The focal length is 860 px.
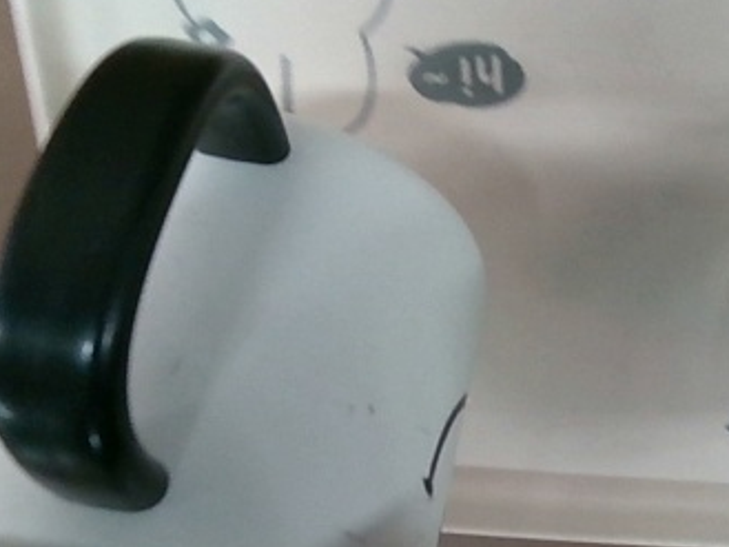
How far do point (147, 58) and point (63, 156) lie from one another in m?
0.017

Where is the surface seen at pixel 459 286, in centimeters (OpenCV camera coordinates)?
(1.8, 0.3, 15.7)

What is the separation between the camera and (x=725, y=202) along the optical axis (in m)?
0.217

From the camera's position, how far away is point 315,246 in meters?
0.137

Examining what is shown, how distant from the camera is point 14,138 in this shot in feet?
0.783

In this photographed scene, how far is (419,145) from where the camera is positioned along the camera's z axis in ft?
0.729

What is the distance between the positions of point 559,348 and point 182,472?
0.150m

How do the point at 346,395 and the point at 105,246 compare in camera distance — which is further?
the point at 346,395

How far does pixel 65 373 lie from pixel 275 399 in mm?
41

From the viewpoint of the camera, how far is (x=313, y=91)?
21.9 centimetres

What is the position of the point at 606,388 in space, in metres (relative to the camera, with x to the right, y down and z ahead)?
(0.072, 0.034, 0.249)

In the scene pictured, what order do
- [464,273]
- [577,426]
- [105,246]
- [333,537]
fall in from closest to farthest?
[105,246], [333,537], [464,273], [577,426]

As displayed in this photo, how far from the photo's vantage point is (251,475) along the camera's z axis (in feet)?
0.398

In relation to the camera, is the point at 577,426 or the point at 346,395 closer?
the point at 346,395

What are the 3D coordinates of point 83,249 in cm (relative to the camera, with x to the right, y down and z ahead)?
(-2.9, -0.2, 9.3)

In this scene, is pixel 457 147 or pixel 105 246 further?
pixel 457 147

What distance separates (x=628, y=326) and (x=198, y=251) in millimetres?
148

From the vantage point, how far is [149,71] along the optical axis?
0.105 meters

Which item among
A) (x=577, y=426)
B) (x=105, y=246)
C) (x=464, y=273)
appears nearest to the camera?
(x=105, y=246)

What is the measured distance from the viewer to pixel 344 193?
0.472ft

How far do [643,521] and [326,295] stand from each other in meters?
0.177

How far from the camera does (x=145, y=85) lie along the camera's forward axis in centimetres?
10.4
